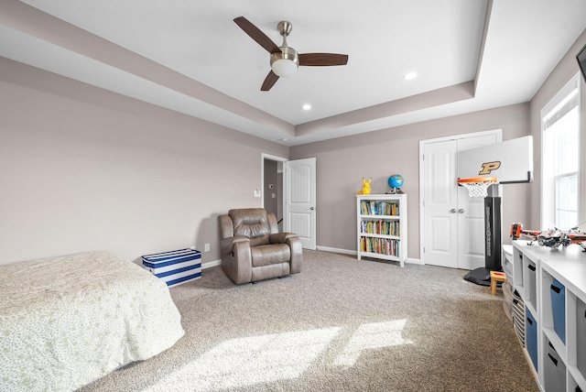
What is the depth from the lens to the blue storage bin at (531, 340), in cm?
146.7
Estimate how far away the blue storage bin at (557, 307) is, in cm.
110.8
